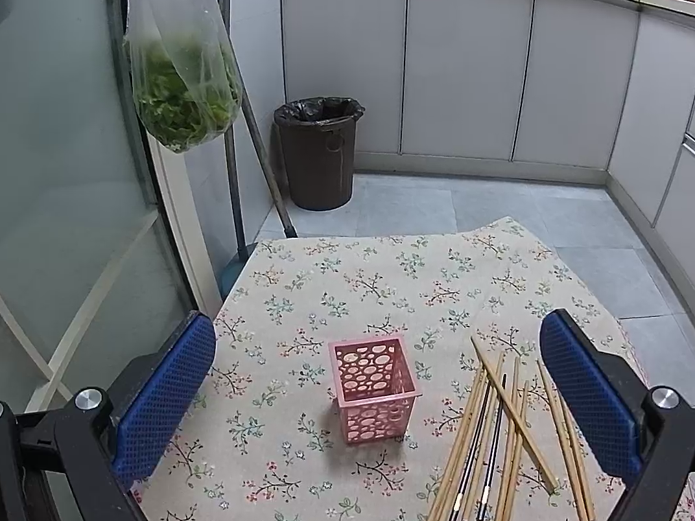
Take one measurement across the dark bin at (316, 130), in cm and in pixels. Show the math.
Actual size ≈ 36.9 cm
Opposite edges: (319, 97), (319, 210)
Size in pixels = 210 − 97 = 113 px
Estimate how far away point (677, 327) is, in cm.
80.9
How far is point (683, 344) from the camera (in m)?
0.76
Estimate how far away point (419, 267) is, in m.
0.62
